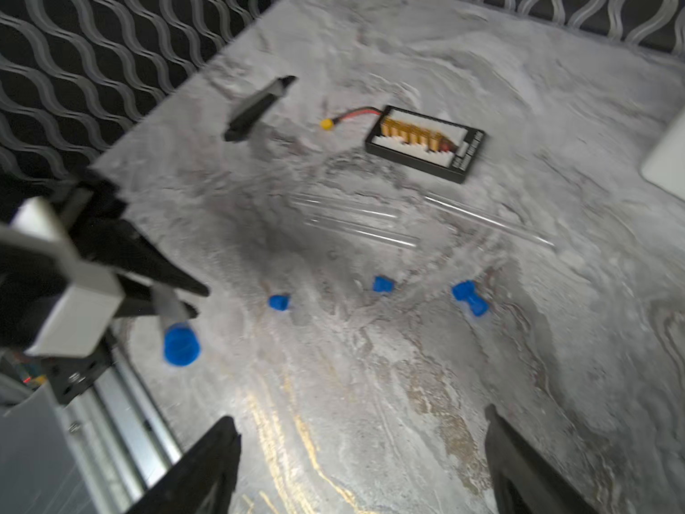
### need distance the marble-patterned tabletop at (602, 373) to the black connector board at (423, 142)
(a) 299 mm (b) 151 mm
a

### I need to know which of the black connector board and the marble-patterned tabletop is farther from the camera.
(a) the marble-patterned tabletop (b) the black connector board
b

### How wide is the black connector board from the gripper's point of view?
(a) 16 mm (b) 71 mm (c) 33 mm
b

